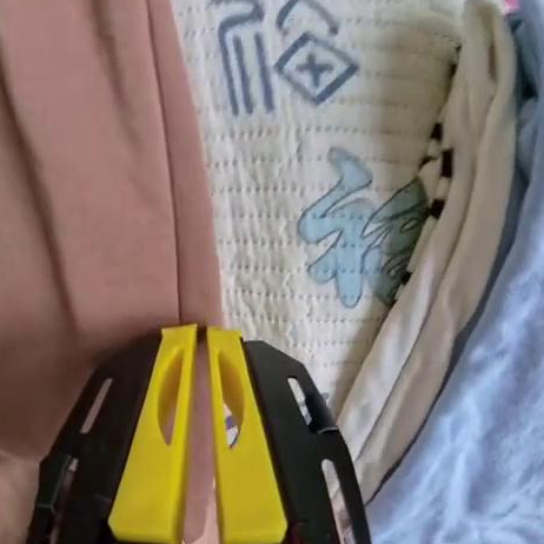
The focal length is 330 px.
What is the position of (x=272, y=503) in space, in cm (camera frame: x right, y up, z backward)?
(0.2, -4.7, -5.7)

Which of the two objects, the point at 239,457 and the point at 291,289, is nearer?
the point at 239,457

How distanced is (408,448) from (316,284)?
4.02 inches

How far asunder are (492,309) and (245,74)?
14.3cm

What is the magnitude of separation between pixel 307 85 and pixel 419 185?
65 mm

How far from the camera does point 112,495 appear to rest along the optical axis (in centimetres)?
5.2

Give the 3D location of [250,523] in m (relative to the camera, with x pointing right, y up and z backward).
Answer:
(-0.002, -0.048, -0.052)

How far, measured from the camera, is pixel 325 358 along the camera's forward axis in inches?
6.69

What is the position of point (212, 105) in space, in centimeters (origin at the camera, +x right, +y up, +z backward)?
(-2.4, 7.7, -14.3)

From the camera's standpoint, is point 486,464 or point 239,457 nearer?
point 239,457

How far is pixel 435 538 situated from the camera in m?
0.161

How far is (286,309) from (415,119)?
108mm

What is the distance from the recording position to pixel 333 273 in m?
0.159

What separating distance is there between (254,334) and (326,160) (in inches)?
3.63

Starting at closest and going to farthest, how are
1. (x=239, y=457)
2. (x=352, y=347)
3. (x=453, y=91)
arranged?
(x=239, y=457)
(x=453, y=91)
(x=352, y=347)

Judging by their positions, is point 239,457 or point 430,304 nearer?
point 239,457

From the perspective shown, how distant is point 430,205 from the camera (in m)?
0.144

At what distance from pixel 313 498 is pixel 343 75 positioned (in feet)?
0.509

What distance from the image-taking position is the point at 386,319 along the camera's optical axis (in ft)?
0.519

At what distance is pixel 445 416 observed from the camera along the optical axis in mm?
141

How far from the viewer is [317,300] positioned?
6.40 inches

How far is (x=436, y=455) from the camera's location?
0.474 ft

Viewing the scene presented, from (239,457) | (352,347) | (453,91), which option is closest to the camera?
(239,457)
